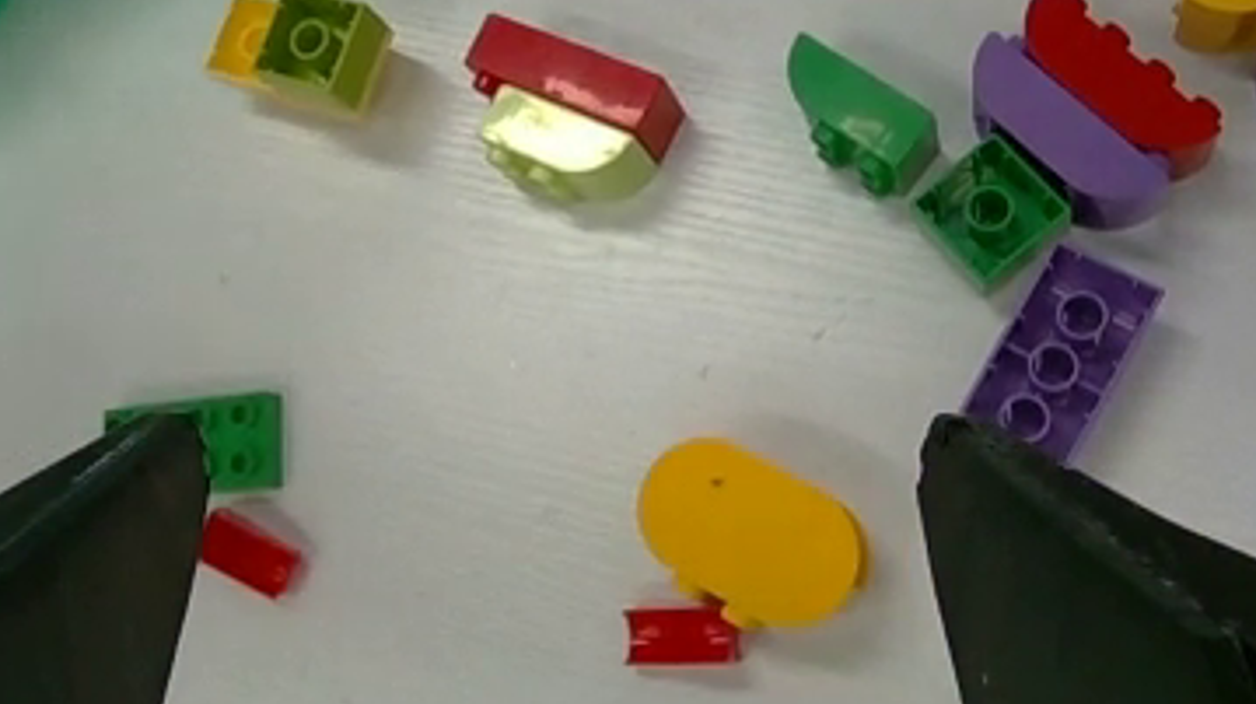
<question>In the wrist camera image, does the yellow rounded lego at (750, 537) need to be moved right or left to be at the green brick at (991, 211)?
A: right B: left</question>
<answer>A</answer>
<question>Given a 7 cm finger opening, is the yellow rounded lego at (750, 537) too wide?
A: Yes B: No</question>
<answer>B</answer>
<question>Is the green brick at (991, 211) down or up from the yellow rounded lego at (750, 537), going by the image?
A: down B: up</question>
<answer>B</answer>
